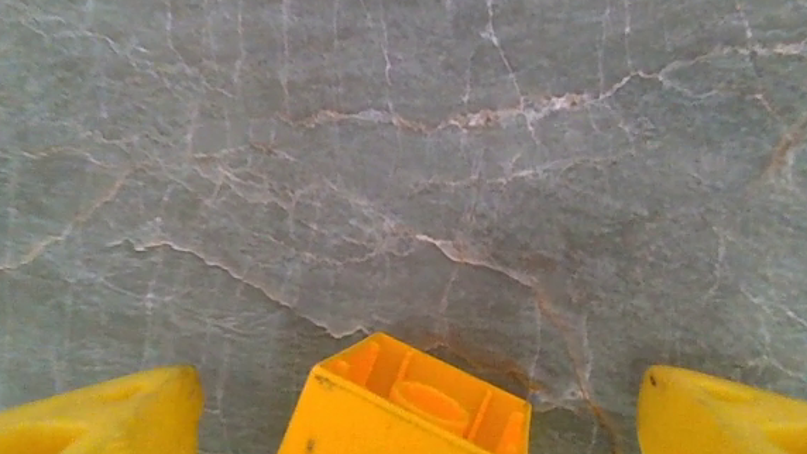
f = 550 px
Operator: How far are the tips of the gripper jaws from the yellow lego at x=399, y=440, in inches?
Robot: 0.8
